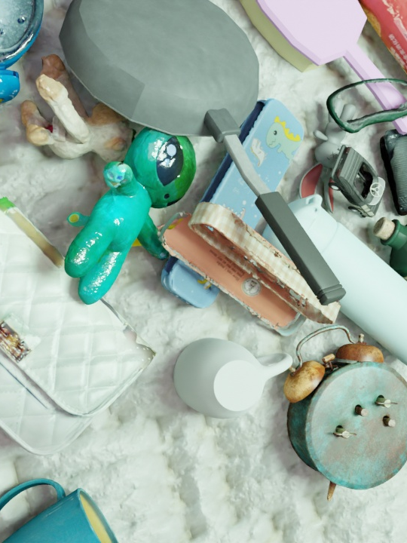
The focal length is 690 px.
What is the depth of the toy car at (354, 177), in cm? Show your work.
Opposite edges: (336, 157), (378, 207)
True size ≈ 6.4 cm
Size in the image = √((378 - 336)² + (207 - 157)²) = 65 px
Depth = focal length × true size / size in the image = 690 × 6.4 / 65 = 67.9 cm
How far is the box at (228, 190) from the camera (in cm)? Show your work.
Opposite edges: (287, 108), (181, 300)
True size ≈ 20.4 cm
Size in the image = √((287 - 181)² + (300 - 108)²) = 219 px
Depth = focal length × true size / size in the image = 690 × 20.4 / 219 = 64.3 cm
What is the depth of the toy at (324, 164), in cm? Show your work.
Opposite edges: (349, 104), (325, 208)
True size ≈ 10.7 cm
Size in the image = √((349 - 325)² + (208 - 104)²) = 107 px
Depth = focal length × true size / size in the image = 690 × 10.7 / 107 = 69.0 cm
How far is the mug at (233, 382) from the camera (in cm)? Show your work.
Opposite edges: (174, 364), (292, 364)
True size ≈ 10.6 cm
Size in the image = 292 - 174 = 118 px
Depth = focal length × true size / size in the image = 690 × 10.6 / 118 = 62.0 cm
